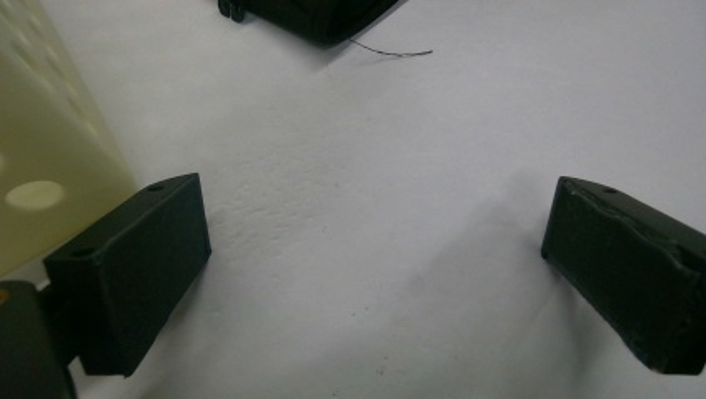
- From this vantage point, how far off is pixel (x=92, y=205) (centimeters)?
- I'd say 9.2 centimeters.
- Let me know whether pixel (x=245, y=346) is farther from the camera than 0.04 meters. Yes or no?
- Yes.
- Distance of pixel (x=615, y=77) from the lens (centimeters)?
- Approximately 12.7 centimeters.
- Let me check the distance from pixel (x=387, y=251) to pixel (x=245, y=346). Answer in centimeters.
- I get 4.3 centimeters.
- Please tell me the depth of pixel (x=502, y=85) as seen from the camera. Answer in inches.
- That's 4.9 inches.
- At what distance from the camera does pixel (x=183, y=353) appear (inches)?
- Maybe 3.4 inches.
